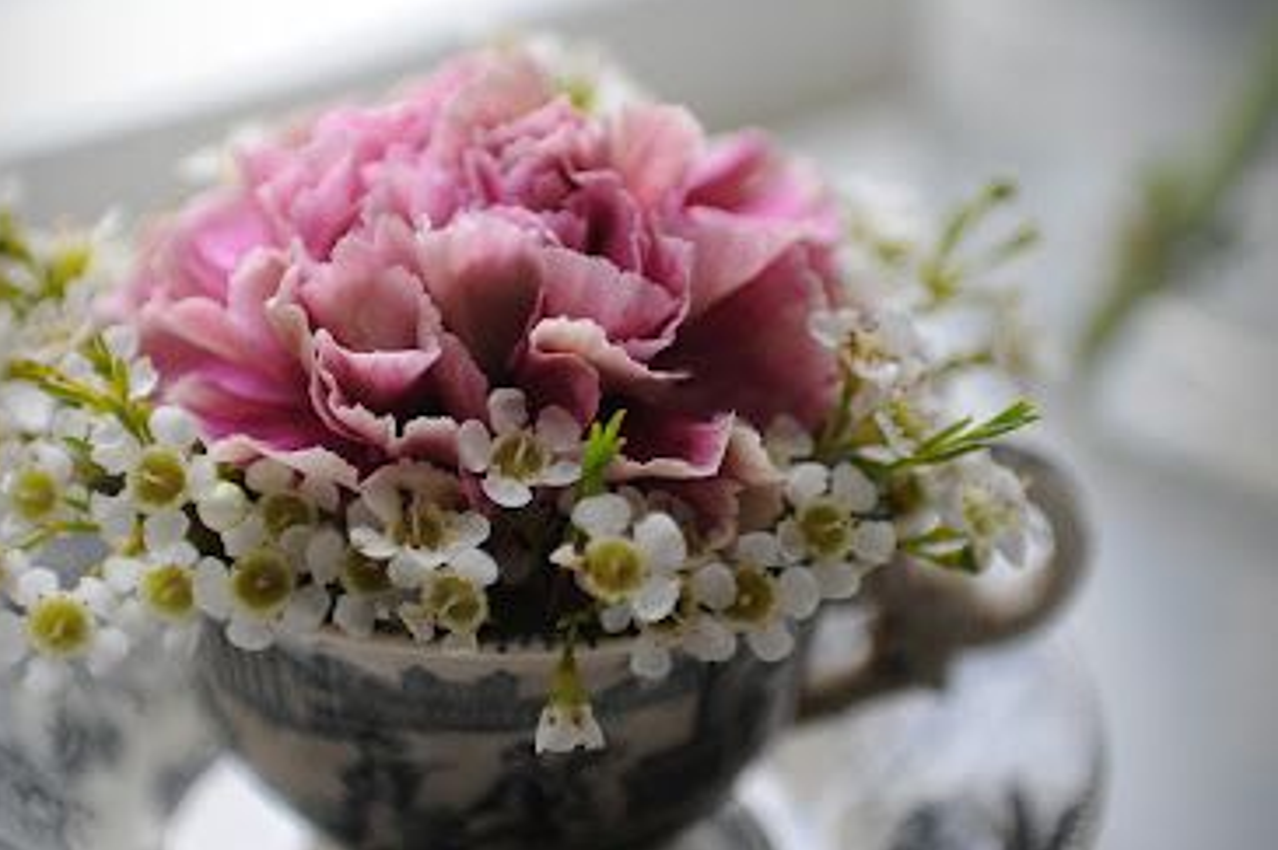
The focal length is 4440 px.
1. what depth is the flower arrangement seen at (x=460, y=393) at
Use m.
0.44 m.
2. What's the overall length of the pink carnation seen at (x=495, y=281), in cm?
7 cm.
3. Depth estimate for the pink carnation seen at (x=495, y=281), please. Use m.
0.45 m.
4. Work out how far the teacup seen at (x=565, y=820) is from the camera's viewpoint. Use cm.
46 cm.
